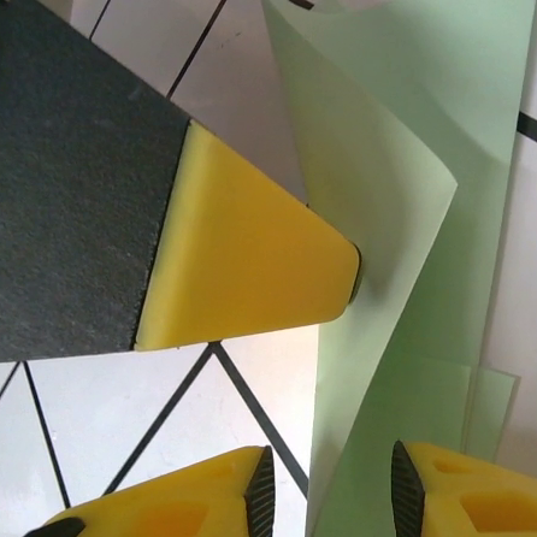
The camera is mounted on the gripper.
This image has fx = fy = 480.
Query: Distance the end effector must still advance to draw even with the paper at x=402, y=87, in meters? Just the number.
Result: 0.069
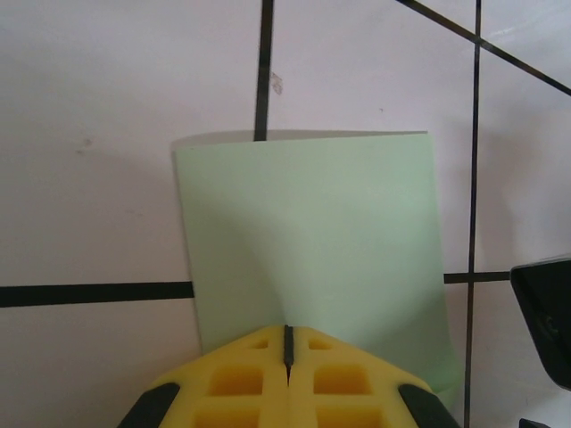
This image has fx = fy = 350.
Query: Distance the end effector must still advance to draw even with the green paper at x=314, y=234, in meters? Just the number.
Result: 0.022
